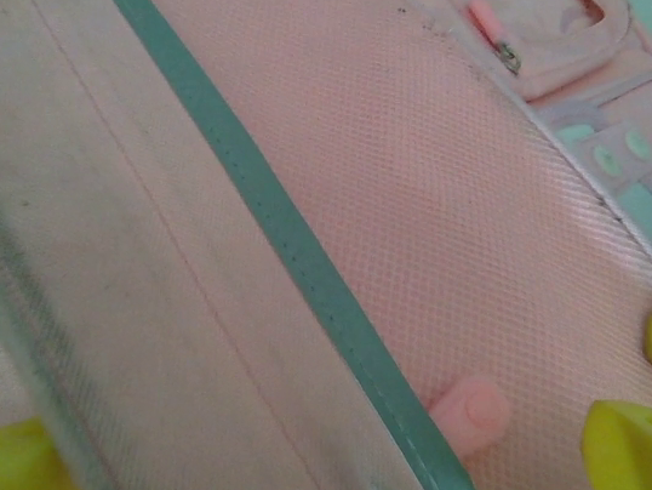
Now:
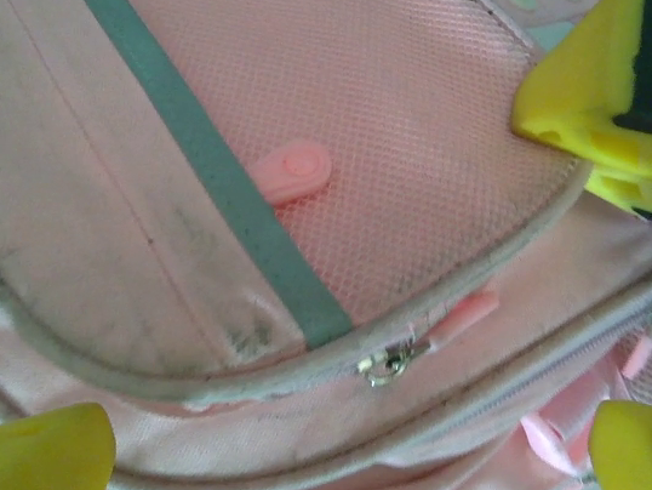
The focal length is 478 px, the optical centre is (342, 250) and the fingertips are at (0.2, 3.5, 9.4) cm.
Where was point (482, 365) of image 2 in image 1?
out of view
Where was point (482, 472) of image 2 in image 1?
out of view
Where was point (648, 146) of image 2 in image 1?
out of view
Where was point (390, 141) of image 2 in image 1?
[553, 373]
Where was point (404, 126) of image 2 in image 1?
[562, 355]
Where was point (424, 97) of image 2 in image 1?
[574, 318]
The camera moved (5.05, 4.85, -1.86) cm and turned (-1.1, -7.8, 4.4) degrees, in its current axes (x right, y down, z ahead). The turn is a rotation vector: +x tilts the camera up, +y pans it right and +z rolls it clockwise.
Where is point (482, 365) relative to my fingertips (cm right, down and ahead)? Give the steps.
Same point in image 1: out of view, so can't triangulate
Depth by eye ≈ 12.4 cm
Right of the camera = (x - centre x) × depth / focal length = (482 - 342) × 12.4 / 478 = 3.6 cm
Down from the camera = (y - centre y) × depth / focal length = (365 - 250) × 12.4 / 478 = 3.0 cm
From the fingertips = (right, down, depth) - fingertips = (3.6, 3.0, 12.4) - (0.2, 3.5, 9.4) = (3.4, -0.5, 3.0) cm
Between the fingers? no
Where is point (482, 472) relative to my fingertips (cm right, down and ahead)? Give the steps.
Same point in image 1: out of view, so can't triangulate
Depth by eye ≈ 14.5 cm
Right of the camera = (x - centre x) × depth / focal length = (482 - 342) × 14.5 / 478 = 4.2 cm
Down from the camera = (y - centre y) × depth / focal length = (472 - 250) × 14.5 / 478 = 6.7 cm
From the fingertips = (right, down, depth) - fingertips = (4.2, 6.7, 14.5) - (0.2, 3.5, 9.4) = (4.0, 3.2, 5.1) cm
Between the fingers? no
